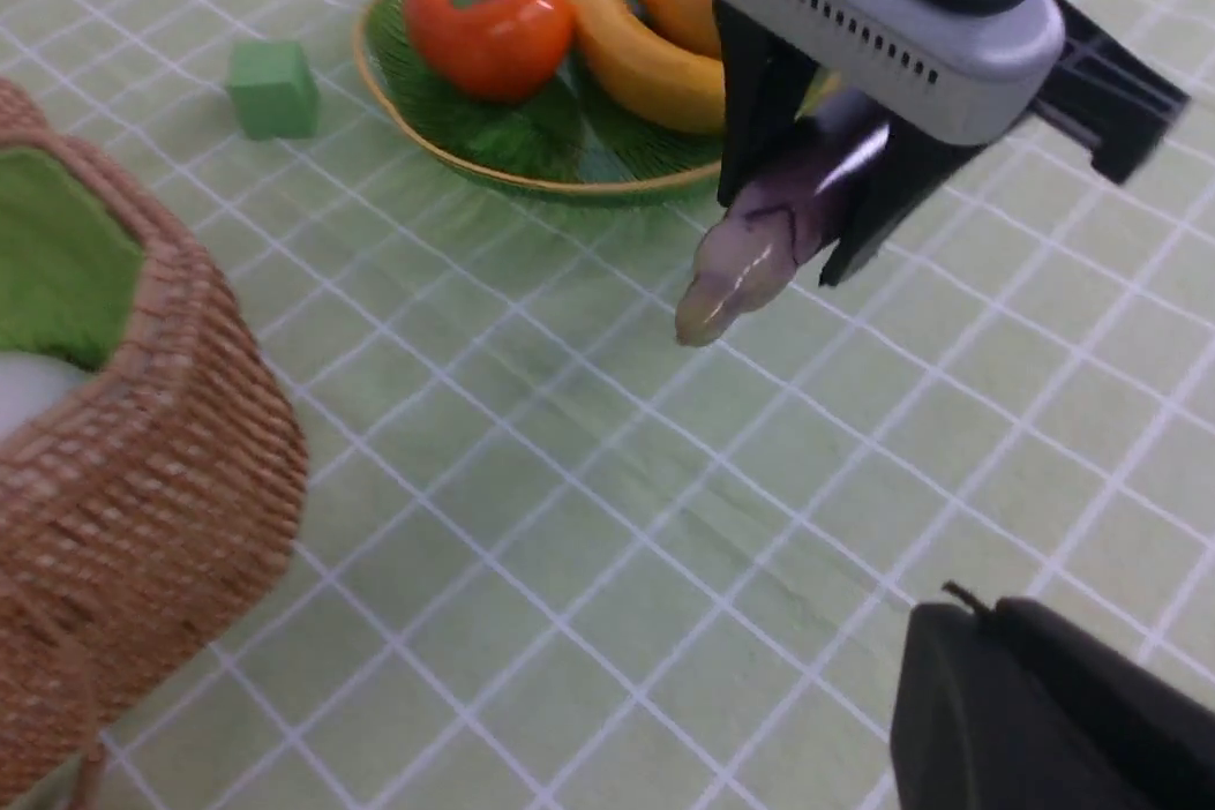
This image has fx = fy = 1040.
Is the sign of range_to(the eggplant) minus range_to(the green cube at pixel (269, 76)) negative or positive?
negative
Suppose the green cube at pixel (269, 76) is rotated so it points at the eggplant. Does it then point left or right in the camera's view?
right
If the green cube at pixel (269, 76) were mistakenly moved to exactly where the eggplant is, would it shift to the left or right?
right
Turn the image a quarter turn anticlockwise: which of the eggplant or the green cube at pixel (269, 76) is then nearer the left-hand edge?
the green cube
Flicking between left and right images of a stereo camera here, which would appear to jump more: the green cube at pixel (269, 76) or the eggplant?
the eggplant
